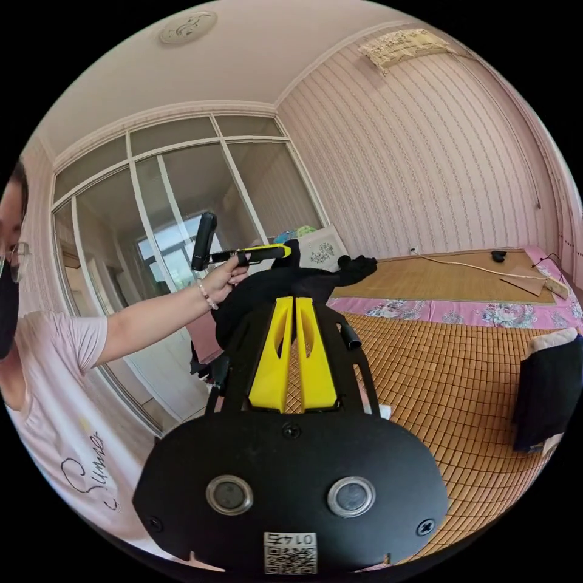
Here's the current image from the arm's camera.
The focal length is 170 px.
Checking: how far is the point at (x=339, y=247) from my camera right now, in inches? approx. 70in
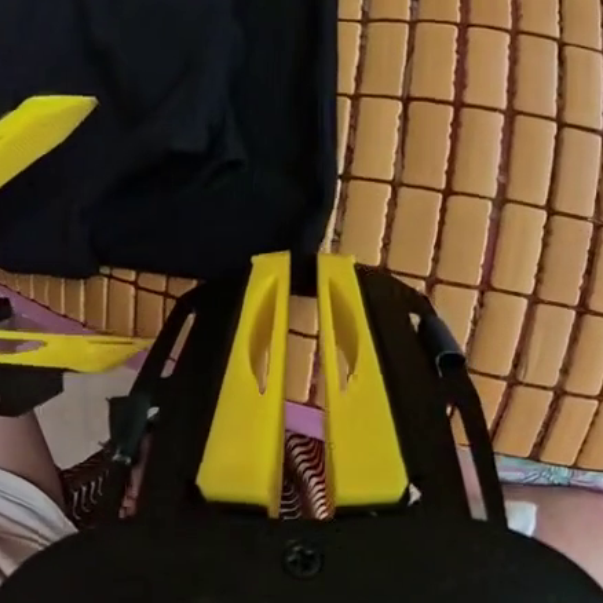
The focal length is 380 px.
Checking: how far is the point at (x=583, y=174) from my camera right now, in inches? approx. 5in
